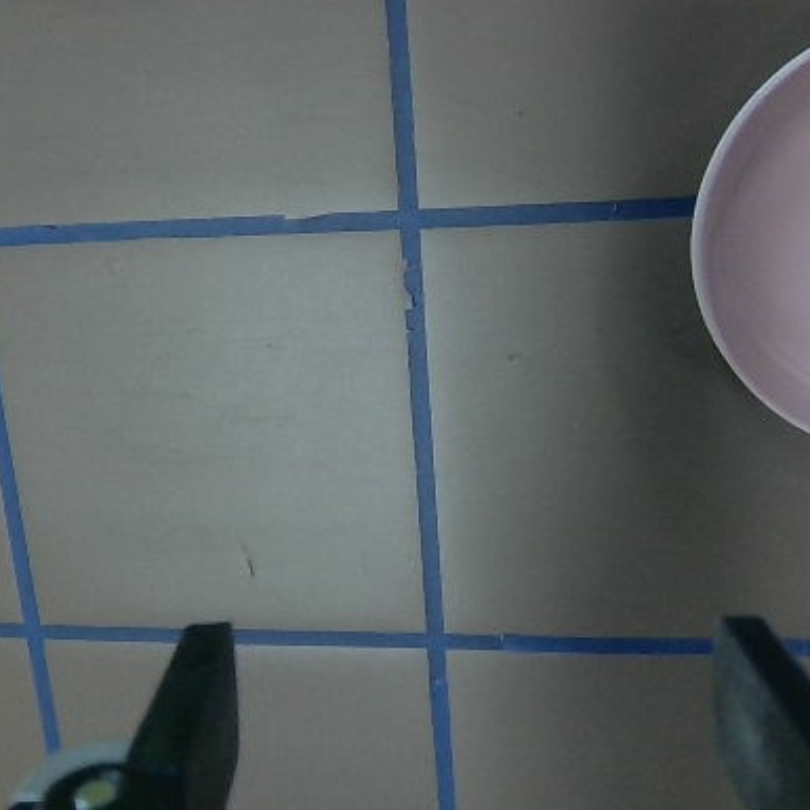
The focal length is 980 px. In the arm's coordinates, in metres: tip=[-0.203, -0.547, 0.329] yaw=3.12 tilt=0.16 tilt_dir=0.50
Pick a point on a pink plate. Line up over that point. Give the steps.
Pink plate: pixel (783, 163)
Where the gripper would land: (519, 292)
Offset right in the image ≈ 0.121 m
Offset up in the image ≈ 0.063 m
Image right, in the arm's axes = (cos(yaw), sin(yaw)) = (cos(3.12), sin(3.12)) = (-1.000, 0.022)
Image up, in the arm's axes = (-sin(yaw), cos(yaw)) = (-0.022, -1.000)
Move = offset right × image right + offset up × image up = 0.121 × (-1.000, 0.022) + 0.063 × (-0.022, -1.000) = (-0.122, -0.060) m
Target = tip + move = (-0.203, -0.547) + (-0.122, -0.060) = (-0.325, -0.607) m
Length of the move = √((-0.122)² + (-0.060)²) = 0.136 m
Lined up already (within 0.02 m)? 0.136 ≥ 0.02, so no
